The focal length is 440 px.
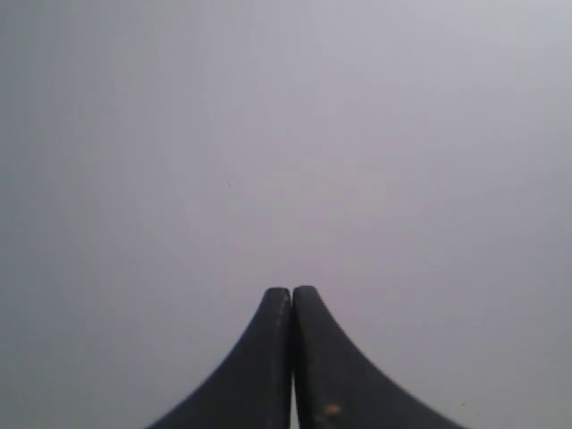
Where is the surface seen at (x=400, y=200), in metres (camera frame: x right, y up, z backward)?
(0.134, -0.004, -0.509)

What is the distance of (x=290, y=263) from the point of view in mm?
515

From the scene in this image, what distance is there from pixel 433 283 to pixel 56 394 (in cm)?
46.4

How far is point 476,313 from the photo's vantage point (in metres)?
0.514

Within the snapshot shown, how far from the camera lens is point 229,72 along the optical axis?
1.656ft

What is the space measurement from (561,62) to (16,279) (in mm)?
671

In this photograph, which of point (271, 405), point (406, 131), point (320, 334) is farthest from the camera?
point (406, 131)

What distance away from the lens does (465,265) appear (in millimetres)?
511

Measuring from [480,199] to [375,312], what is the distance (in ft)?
0.579

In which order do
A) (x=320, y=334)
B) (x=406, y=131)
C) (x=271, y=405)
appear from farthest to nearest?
1. (x=406, y=131)
2. (x=320, y=334)
3. (x=271, y=405)

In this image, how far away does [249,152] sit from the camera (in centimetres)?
50.9

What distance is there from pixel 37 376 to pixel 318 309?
556 millimetres

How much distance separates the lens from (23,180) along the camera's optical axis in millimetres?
516

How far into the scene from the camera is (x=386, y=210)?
0.510 metres

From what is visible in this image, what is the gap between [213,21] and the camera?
0.501 m

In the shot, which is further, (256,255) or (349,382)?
(256,255)

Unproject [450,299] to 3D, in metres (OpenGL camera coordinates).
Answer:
(0.193, -0.119, -0.514)

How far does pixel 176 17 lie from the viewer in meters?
0.501

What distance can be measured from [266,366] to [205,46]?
478 mm

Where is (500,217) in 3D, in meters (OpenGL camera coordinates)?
(0.247, -0.024, -0.507)

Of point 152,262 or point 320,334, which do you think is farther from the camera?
point 152,262

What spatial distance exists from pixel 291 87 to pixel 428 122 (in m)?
0.161
